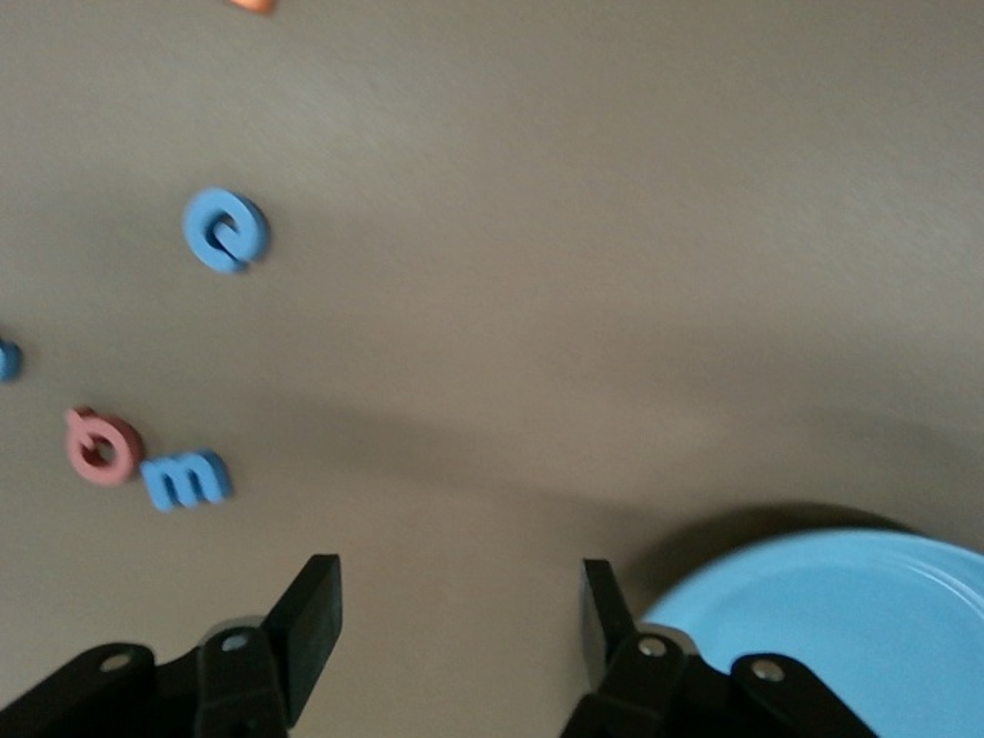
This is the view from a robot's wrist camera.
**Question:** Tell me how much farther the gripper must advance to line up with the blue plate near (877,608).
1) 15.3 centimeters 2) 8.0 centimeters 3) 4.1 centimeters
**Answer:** 2

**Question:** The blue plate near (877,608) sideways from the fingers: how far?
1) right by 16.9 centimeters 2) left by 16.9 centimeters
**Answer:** 1

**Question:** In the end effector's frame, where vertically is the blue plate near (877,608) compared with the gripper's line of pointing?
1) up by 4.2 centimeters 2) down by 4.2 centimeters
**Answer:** 2

